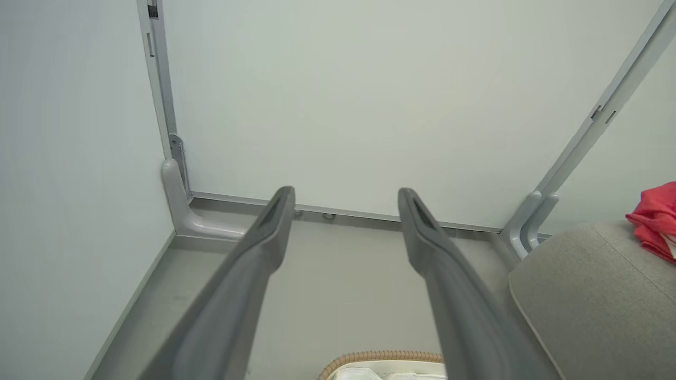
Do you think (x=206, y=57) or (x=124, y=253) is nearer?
(x=124, y=253)

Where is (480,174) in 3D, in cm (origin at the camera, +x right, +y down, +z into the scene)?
(38.5, -1.7, 68.6)

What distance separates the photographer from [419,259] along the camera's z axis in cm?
8.2

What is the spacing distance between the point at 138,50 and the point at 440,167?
64.9 cm

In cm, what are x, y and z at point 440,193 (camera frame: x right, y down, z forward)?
(28.7, 3.4, 71.5)

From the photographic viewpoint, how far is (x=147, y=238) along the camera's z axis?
0.443 meters

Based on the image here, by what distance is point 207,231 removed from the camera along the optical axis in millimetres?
558

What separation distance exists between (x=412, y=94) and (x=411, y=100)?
0.014 meters

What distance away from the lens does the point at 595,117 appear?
0.614 m

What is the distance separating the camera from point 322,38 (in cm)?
47.8

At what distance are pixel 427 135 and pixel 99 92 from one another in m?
0.592

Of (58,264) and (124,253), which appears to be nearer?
(58,264)

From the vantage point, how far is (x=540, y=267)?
506 mm

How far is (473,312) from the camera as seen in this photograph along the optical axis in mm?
58

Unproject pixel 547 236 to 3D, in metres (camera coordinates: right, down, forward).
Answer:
(0.703, 0.187, 0.839)

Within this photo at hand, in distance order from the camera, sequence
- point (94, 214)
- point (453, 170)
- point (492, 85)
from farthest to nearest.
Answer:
point (453, 170) → point (492, 85) → point (94, 214)

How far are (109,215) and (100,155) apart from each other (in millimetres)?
87

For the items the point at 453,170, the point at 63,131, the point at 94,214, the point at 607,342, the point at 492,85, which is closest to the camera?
the point at 63,131

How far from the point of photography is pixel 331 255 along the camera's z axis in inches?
27.20

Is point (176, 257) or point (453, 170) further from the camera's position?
point (453, 170)

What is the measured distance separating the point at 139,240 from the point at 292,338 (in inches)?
13.14

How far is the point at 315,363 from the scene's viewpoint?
1.557ft

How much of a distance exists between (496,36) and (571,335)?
570 millimetres
